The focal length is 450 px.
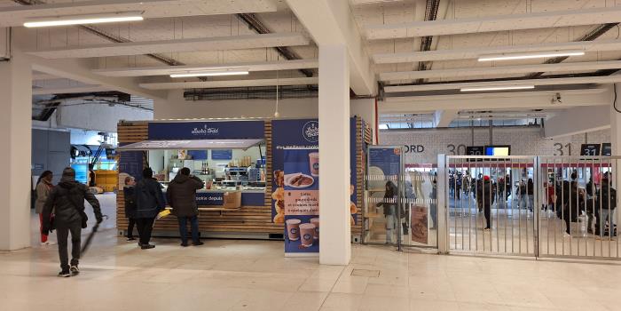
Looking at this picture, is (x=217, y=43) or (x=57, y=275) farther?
(x=217, y=43)

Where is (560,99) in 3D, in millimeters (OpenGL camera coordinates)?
(6401, 1444, -11570)

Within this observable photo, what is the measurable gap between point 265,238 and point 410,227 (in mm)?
2758

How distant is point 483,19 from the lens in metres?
6.21

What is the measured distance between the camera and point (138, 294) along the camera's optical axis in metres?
5.09

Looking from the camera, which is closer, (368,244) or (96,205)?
(96,205)

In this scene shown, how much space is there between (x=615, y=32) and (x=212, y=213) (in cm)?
785

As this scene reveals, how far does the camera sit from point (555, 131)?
53.1 ft

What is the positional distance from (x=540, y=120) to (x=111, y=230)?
54.4 feet

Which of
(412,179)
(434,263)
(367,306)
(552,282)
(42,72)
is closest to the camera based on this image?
(367,306)

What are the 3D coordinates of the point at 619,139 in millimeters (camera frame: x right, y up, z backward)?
(7106, 377, -10375)

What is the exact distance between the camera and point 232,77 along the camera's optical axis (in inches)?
448

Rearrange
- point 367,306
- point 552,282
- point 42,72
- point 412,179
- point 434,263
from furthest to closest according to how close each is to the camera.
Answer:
1. point 42,72
2. point 412,179
3. point 434,263
4. point 552,282
5. point 367,306

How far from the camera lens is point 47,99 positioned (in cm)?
1566

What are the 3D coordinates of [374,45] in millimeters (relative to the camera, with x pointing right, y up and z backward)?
(1225, 2086, -8594)

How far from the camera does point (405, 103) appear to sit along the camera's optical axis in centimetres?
1260

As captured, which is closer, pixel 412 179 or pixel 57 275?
pixel 57 275

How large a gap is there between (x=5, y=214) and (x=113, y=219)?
459cm

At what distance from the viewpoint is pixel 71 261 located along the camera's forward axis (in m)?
6.03

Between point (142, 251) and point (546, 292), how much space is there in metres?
6.10

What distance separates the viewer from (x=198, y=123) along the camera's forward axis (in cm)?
909

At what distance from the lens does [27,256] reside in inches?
283

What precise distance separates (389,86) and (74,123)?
1337cm
